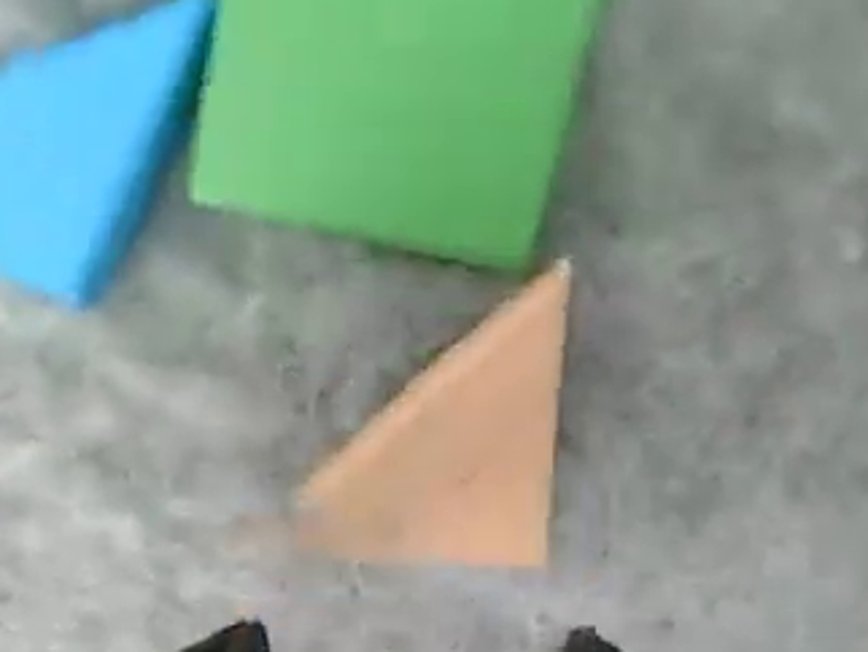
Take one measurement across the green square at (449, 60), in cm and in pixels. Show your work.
True size ≈ 3.6 cm
Endpoints: (221, 8), (576, 89)
Apparent size = √((576 - 221)² + (89 - 8)²) = 364 px
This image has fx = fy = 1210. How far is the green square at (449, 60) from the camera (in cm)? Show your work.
Distance from the camera = focal length · true size / apparent size = 1210 · 3.6 / 364 = 12.0 cm
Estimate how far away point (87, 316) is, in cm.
13.7
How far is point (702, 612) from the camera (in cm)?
14.3
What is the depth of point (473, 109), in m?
0.120
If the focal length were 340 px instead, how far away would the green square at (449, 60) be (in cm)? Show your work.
Distance from the camera = focal length · true size / apparent size = 340 · 3.6 / 364 = 3.4 cm
